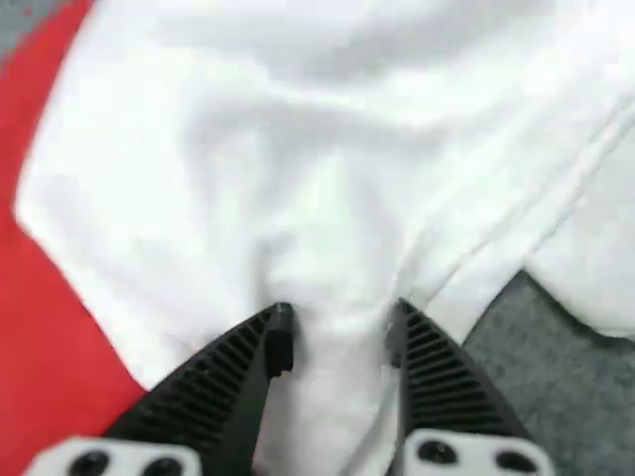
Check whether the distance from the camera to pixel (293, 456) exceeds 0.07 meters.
Yes.
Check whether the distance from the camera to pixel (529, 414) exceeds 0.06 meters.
Yes.
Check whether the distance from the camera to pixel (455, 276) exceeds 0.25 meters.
No.
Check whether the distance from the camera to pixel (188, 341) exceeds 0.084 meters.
Yes.
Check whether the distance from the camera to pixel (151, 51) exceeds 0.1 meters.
Yes.
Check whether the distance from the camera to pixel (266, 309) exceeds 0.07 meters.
Yes.
